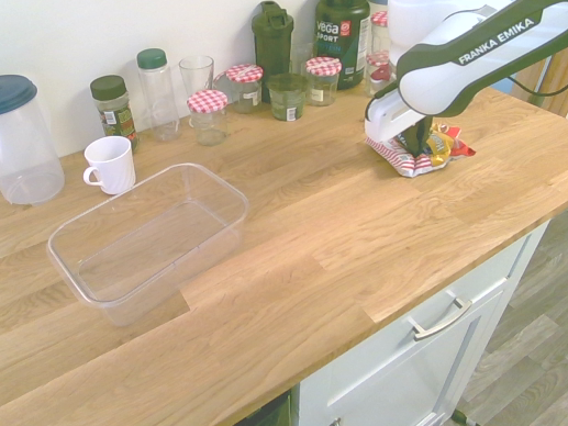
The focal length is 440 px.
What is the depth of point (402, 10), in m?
0.57
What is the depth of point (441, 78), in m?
0.49
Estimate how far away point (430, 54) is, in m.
0.49
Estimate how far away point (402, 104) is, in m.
0.68
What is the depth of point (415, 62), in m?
0.51
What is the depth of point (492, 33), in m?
0.43
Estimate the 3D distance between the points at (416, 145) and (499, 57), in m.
0.36
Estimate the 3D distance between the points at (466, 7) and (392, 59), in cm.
13.2
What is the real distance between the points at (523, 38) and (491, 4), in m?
0.14
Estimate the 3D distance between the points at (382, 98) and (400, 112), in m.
0.04
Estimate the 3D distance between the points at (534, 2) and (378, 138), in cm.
33.6
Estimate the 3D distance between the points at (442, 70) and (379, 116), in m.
0.19
